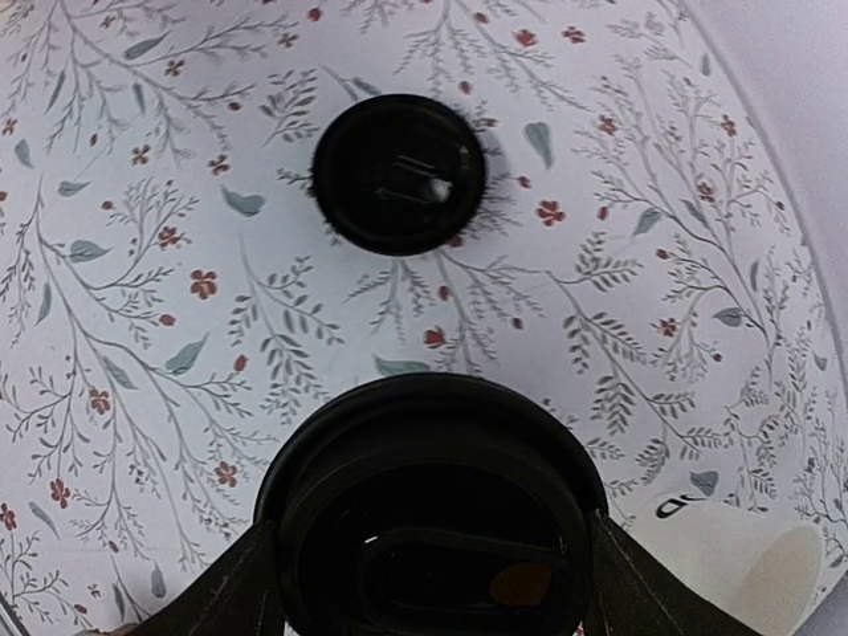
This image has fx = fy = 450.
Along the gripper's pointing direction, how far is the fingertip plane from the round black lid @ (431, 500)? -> 0.008 meters more.
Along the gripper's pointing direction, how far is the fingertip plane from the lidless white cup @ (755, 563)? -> 0.020 meters more.
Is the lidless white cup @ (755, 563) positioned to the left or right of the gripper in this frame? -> Right, that's it.
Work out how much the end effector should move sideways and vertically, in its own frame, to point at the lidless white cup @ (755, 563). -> Shift 0.148 meters right and 0.076 meters down.
